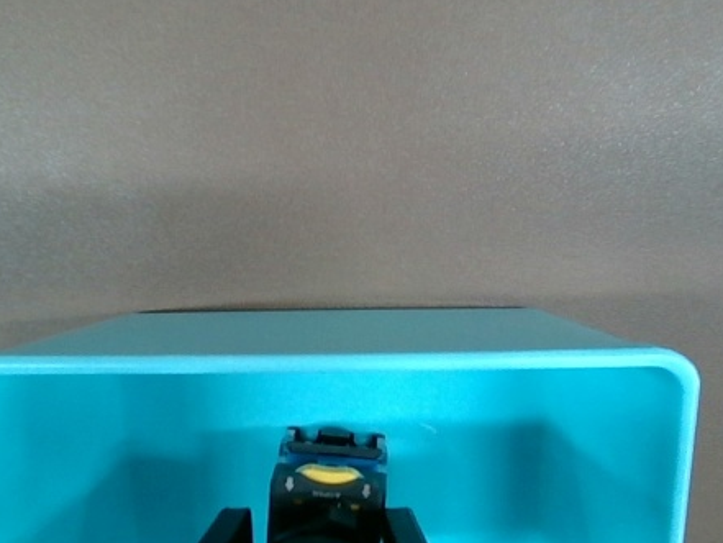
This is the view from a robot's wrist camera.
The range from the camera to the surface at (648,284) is 18.3cm.
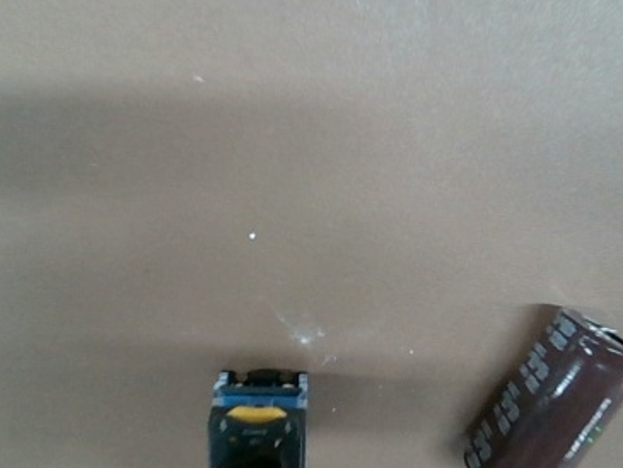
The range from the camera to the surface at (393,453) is 23.0cm.
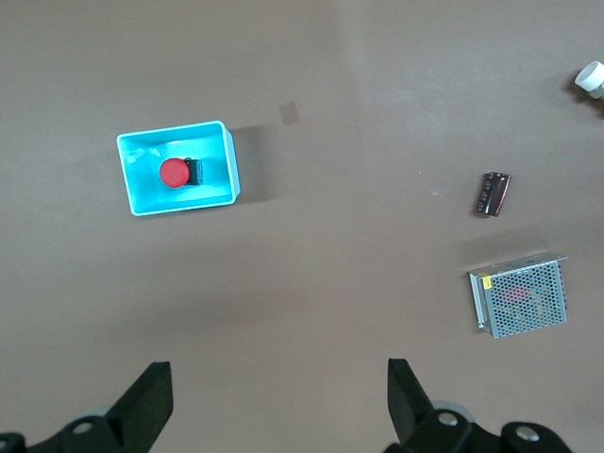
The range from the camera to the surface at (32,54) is 52.3cm.
